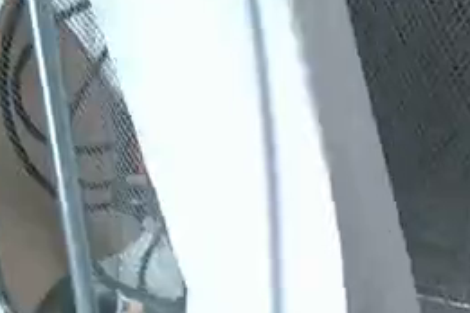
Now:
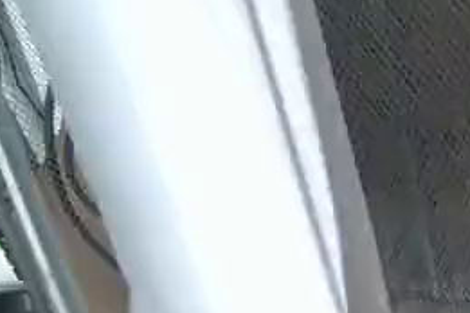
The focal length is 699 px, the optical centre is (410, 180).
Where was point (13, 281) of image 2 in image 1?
out of view
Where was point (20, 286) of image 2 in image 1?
out of view
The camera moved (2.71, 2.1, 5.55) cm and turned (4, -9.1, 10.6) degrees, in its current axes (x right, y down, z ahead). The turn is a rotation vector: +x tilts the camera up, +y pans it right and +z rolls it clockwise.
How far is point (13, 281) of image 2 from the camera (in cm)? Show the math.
In image 1: out of view, so can't triangulate
Estimated depth ≈ 82.3 cm
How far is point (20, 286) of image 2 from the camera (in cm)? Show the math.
In image 1: out of view, so can't triangulate
Estimated depth ≈ 81.6 cm
